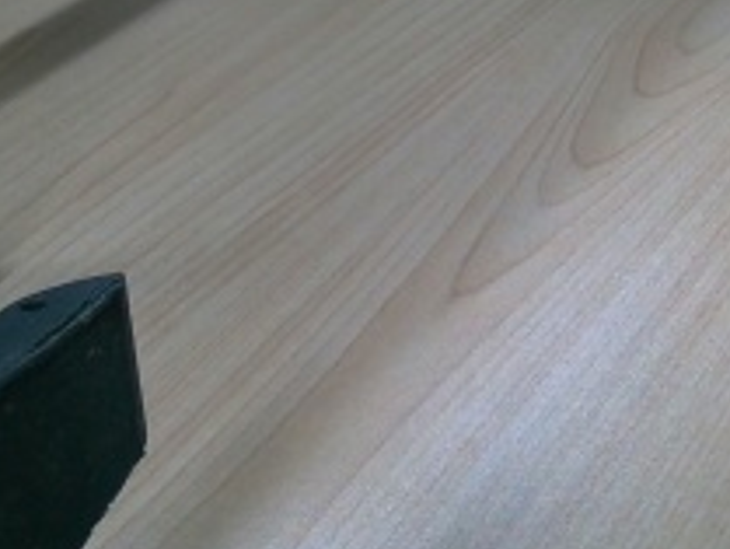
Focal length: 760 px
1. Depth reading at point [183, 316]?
~17.1cm
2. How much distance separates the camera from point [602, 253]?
~15.4cm
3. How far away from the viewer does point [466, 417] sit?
~13.6cm
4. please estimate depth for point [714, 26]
~19.6cm
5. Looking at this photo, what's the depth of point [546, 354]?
~14.1cm
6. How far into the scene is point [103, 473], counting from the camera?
~8.4cm
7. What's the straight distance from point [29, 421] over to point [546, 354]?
~9.5cm
